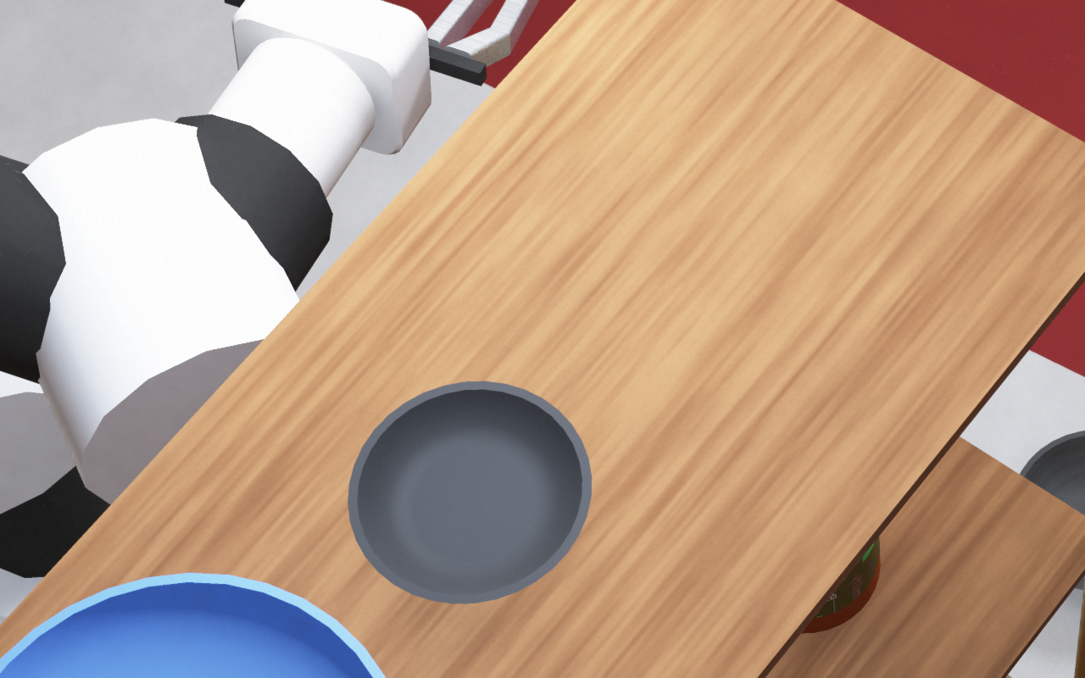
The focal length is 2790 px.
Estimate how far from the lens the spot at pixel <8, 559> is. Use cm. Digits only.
143.3
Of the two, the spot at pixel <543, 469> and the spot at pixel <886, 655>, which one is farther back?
spot at pixel <886, 655>
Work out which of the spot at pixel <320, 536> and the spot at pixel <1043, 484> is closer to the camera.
spot at pixel <320, 536>
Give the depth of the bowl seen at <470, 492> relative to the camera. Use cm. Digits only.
86.8
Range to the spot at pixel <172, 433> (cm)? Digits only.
101.0
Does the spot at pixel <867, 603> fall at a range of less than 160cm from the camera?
yes
